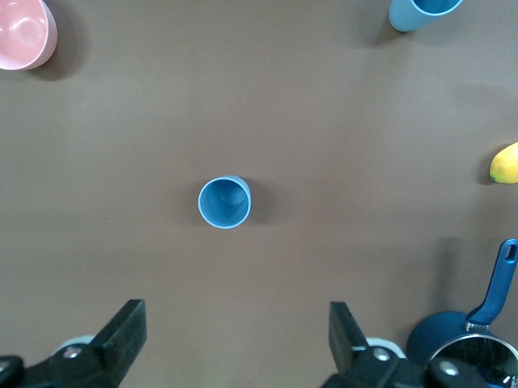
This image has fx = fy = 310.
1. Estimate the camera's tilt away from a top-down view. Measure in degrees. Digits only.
11
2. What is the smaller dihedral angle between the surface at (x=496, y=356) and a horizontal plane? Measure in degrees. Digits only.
29
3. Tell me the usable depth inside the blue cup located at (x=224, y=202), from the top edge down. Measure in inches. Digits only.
3.9
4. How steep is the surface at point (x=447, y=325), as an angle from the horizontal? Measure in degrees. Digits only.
84
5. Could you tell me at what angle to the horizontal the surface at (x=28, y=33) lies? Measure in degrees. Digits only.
3
